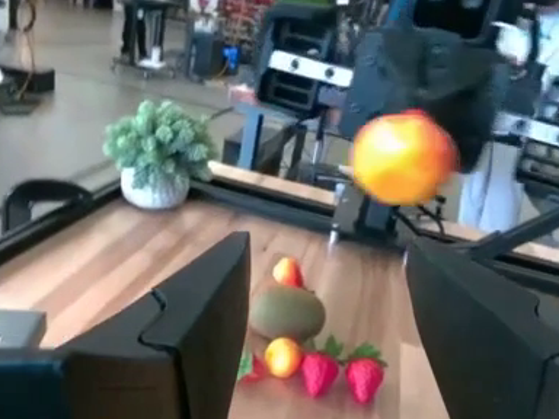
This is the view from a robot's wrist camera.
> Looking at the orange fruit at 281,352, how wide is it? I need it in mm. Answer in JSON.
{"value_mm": 31}
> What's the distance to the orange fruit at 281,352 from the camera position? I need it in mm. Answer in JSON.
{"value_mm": 402}
